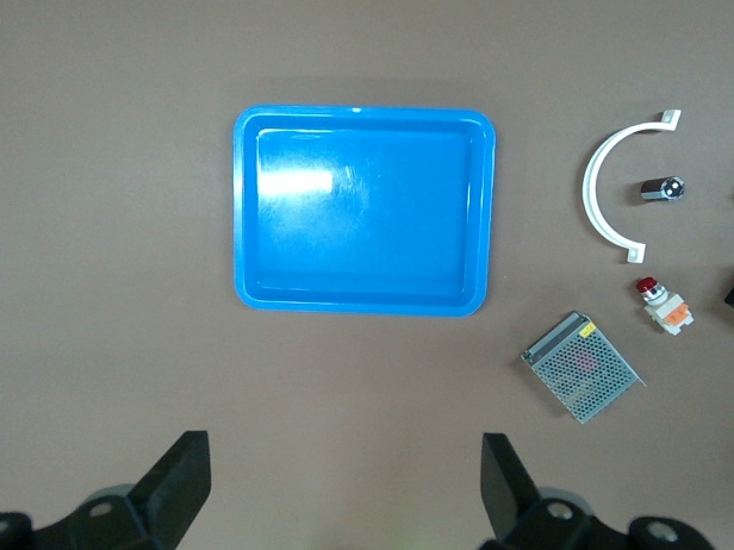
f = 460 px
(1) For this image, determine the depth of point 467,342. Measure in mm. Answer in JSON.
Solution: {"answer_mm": 645}
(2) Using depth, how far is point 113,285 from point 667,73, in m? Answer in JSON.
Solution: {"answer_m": 0.800}
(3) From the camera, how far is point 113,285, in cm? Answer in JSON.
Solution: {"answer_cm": 65.5}
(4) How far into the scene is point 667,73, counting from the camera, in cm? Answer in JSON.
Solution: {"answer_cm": 59.1}
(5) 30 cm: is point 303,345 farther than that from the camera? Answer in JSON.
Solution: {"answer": true}
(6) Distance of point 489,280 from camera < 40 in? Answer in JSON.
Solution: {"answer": true}
